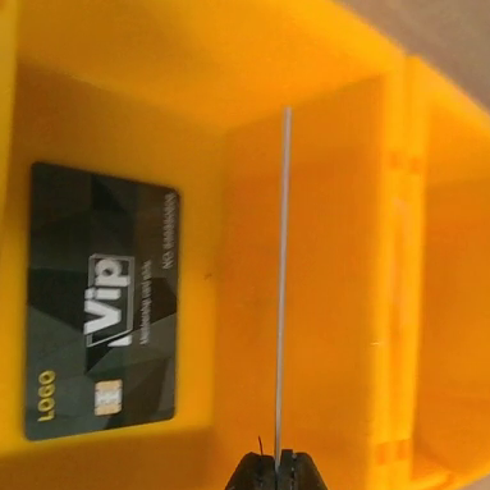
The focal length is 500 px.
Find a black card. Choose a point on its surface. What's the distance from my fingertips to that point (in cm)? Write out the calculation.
Where the fingertips would meet: pixel (275, 480), depth: about 9.5 cm
Black card: pixel (104, 233), depth: about 16.5 cm
Ahead = object depth - fingertip depth = 16.5 - 9.5 = 7.0 cm
Right of the fingertips: about -5.6 cm
Down from the fingertips: about -5.7 cm
Straight-line distance = sqrt(ahead^2 + right^2 + down^2) = sqrt(7.0^2 + (-5.6)^2 + (-5.7)^2) = 10.6 cm
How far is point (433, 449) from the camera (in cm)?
25.7
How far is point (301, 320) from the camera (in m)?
0.165
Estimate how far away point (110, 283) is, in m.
0.167
